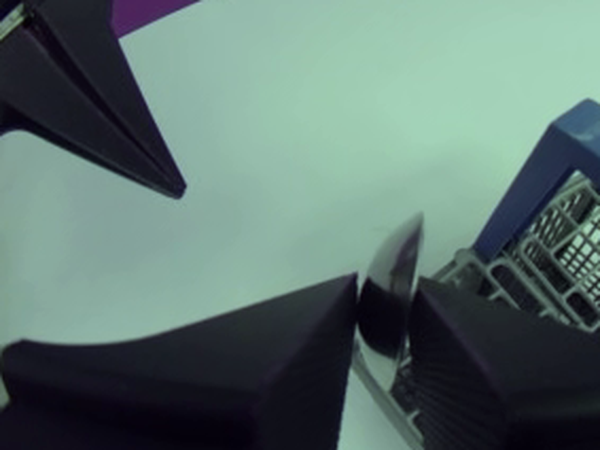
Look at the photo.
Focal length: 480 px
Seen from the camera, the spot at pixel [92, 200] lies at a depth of 38cm.
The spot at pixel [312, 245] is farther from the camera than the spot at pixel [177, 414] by 29cm.
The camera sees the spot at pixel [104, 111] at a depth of 14cm.
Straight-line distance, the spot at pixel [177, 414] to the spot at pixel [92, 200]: 38cm.
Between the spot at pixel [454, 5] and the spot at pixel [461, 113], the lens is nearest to the spot at pixel [461, 113].
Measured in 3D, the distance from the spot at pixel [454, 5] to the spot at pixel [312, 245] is 29cm.
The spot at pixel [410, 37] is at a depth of 41cm.
